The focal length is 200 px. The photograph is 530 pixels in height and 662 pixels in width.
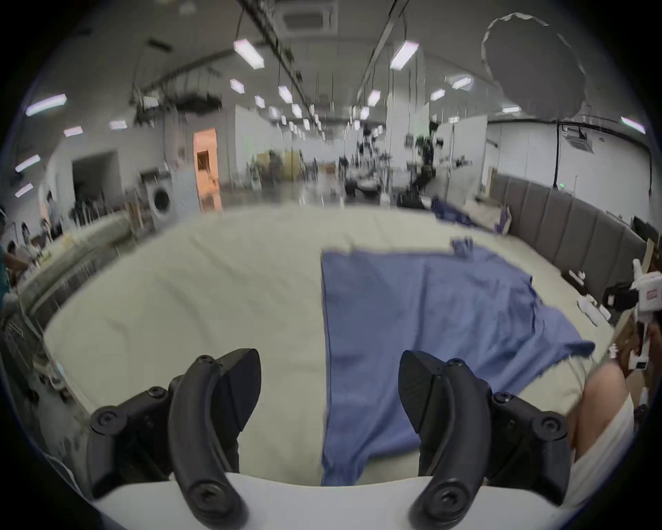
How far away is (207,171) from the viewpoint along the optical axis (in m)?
5.398

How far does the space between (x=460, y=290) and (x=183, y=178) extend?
3149 mm

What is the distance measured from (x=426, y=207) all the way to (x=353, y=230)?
220.3 centimetres

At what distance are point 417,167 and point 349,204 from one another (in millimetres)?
1453

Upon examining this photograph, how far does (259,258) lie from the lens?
0.510 metres

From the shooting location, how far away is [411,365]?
0.311 feet

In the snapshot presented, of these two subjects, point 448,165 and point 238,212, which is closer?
point 238,212

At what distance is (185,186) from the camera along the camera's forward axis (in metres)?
2.127

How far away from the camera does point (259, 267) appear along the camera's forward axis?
47.2cm

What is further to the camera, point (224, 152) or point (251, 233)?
point (224, 152)

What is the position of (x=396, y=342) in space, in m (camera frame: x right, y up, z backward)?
(0.102, -0.119, -0.280)

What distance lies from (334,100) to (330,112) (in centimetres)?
56.1

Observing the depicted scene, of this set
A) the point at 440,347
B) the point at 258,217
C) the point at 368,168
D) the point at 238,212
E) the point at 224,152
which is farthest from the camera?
the point at 224,152

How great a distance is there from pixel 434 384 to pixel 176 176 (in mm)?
3052

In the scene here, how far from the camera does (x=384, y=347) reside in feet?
0.887

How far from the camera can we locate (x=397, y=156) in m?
5.145

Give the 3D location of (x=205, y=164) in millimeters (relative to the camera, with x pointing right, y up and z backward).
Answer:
(-4359, 3500, -5293)

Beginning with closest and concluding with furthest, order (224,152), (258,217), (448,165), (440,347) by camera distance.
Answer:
(440,347) < (258,217) < (448,165) < (224,152)

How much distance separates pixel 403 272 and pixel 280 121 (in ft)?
25.348

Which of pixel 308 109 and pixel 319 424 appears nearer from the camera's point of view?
pixel 319 424

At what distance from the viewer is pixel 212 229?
2.430ft

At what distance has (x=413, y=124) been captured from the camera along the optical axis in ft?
15.165

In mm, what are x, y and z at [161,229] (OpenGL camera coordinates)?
(-2503, 534, -2155)
